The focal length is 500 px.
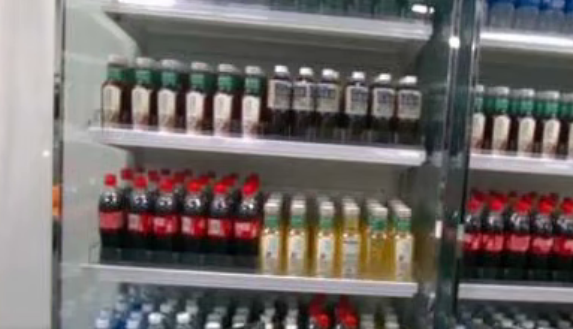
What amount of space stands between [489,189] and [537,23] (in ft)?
1.694

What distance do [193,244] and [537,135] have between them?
0.997 metres

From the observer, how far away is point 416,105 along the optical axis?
134.1cm

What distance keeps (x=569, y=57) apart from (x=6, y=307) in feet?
7.093

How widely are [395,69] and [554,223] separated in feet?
2.192

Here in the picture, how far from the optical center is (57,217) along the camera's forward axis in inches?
48.93

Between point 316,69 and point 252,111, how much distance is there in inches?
14.75

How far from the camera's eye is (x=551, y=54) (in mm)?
1363

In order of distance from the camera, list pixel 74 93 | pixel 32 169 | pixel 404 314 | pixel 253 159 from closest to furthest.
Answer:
pixel 74 93 → pixel 404 314 → pixel 253 159 → pixel 32 169

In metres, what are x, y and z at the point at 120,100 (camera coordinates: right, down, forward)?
(-0.429, -0.162, 1.363)

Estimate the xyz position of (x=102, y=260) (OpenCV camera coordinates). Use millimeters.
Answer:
(-483, 257, 1345)

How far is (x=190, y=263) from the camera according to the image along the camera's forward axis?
1.332m

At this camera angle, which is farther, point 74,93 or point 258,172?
point 258,172

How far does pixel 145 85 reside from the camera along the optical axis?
1362 mm

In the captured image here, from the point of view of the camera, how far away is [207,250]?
52.61 inches

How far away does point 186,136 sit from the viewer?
131.8 centimetres

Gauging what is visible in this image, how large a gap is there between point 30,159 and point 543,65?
183.3 centimetres

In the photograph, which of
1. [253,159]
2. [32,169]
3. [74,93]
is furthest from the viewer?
[32,169]

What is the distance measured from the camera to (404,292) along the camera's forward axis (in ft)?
4.187

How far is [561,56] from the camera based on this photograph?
1371 mm

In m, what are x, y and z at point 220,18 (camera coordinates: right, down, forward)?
(-0.161, -0.364, 1.310)

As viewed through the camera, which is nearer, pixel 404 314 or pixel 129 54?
pixel 404 314
